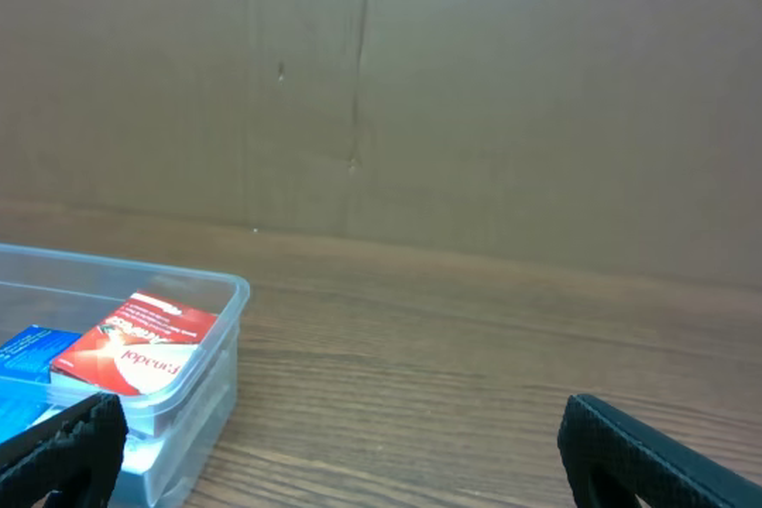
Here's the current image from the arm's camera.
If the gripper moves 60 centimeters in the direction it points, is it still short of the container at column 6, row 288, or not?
no
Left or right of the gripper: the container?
left
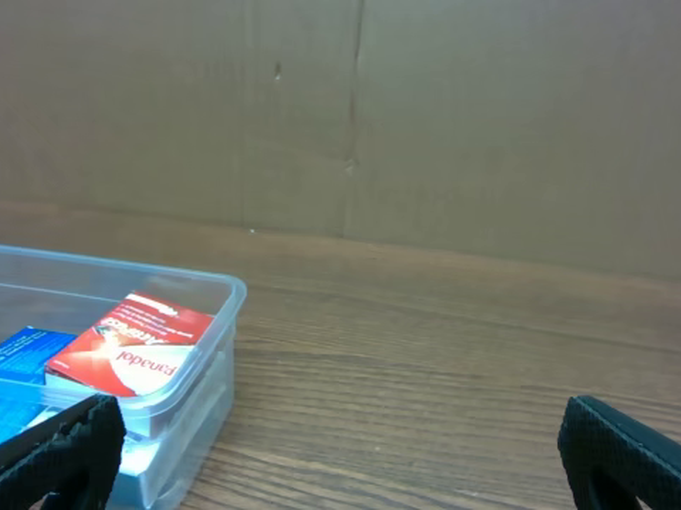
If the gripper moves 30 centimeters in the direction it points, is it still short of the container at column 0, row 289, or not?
no
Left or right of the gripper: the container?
left
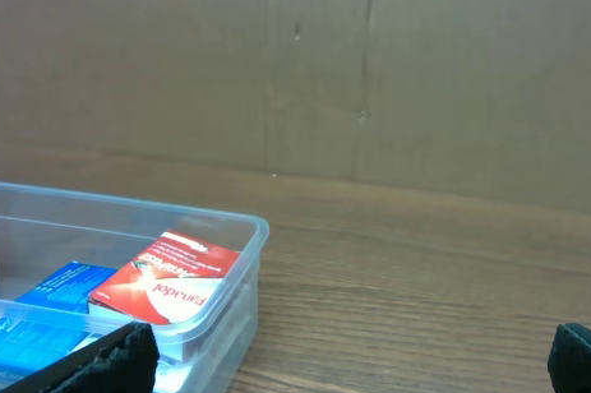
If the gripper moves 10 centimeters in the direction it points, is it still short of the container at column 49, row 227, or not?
yes
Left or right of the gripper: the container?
left
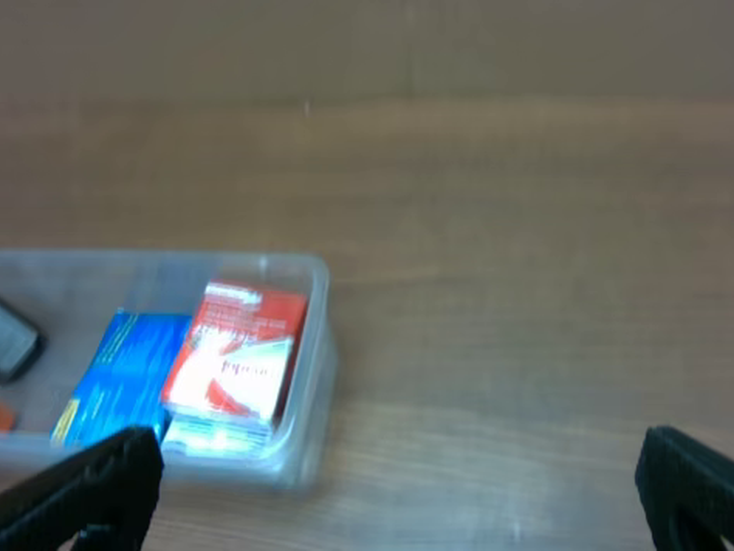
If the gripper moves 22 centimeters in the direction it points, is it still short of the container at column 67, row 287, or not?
yes
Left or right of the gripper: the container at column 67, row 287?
left
